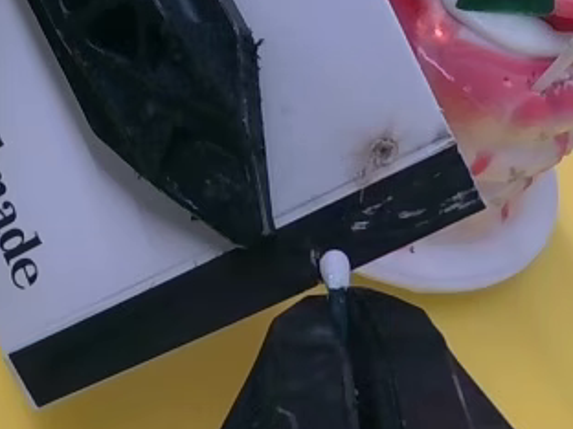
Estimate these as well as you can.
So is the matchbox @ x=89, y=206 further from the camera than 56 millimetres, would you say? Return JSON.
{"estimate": true}
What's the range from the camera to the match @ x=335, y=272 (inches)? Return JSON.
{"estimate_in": 4.0}
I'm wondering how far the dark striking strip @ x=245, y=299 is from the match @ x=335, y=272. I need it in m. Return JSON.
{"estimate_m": 0.017}
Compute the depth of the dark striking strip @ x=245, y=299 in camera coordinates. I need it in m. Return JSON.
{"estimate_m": 0.110}
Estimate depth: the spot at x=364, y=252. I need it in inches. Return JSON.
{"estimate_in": 4.1}
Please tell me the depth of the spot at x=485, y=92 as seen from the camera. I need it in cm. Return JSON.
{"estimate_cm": 17.0}
